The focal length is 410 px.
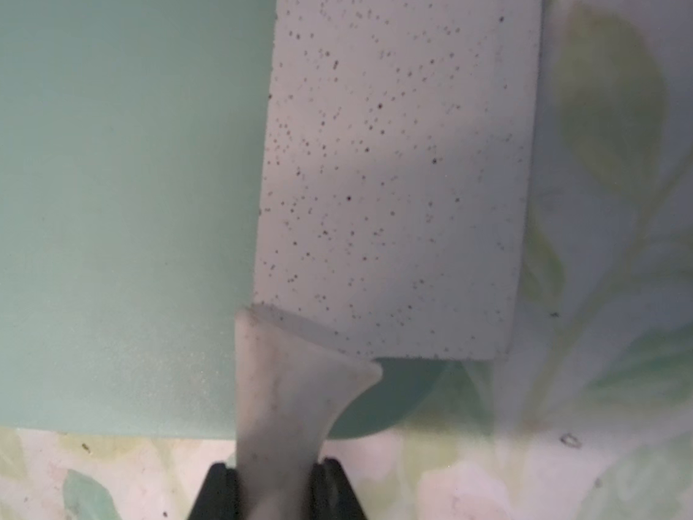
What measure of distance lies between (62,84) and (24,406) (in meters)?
0.105

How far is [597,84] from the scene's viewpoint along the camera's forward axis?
0.127m

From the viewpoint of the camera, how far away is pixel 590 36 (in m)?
0.125

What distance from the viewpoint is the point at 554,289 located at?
0.452 feet

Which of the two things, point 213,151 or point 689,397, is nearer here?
point 213,151

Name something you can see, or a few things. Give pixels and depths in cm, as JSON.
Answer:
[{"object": "knife", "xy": [396, 116], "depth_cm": 10.3}, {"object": "flowery mat", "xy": [687, 243], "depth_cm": 13.8}]

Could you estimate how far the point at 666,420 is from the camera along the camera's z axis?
5.83 inches

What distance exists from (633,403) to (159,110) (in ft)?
0.536

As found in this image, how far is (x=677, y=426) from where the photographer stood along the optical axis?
0.487 ft

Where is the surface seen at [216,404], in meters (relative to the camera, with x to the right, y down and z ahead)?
(-0.044, 0.045, 0.133)

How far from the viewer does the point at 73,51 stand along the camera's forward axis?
10.7 centimetres

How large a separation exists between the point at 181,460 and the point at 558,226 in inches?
5.45

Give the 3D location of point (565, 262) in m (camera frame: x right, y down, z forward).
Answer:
(0.061, 0.000, 0.137)

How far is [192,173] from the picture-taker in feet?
0.387

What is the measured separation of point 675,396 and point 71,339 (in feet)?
0.612

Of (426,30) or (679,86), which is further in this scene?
(679,86)

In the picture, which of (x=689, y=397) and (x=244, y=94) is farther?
(x=689, y=397)

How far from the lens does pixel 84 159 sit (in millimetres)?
113
